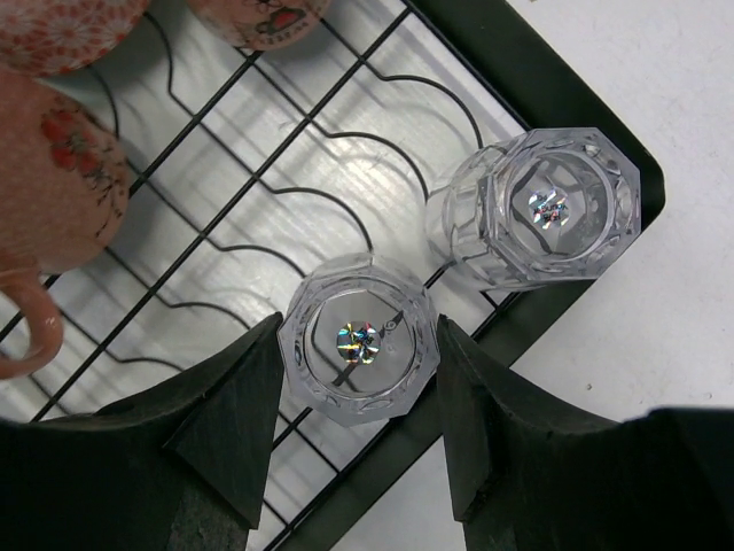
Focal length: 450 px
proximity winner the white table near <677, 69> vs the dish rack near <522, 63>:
dish rack
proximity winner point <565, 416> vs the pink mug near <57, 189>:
point <565, 416>
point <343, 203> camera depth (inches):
8.9
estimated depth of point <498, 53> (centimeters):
18.2
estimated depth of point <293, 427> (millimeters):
231
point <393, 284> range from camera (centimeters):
13.5
